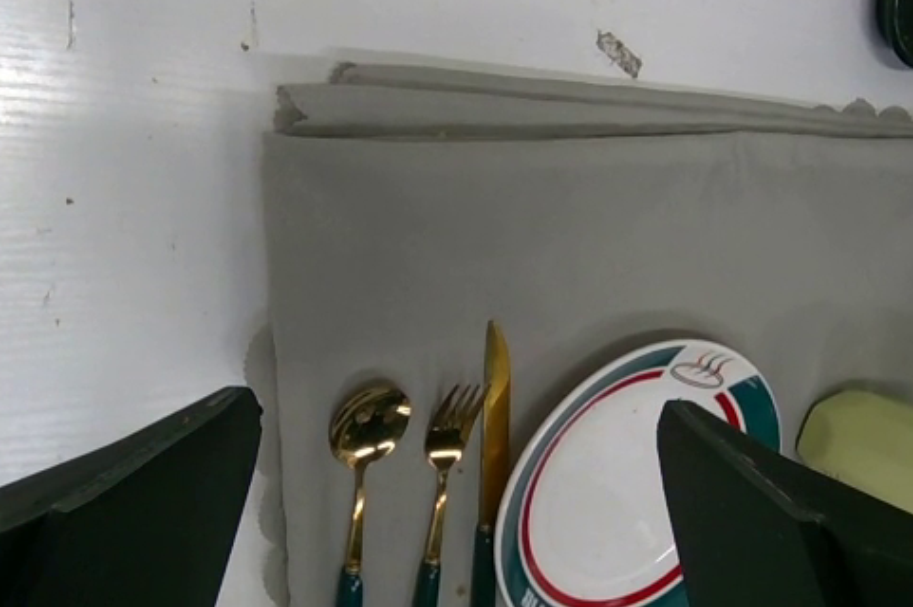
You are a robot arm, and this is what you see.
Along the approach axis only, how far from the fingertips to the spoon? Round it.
roughly 4 in

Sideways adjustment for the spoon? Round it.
left by 2 in

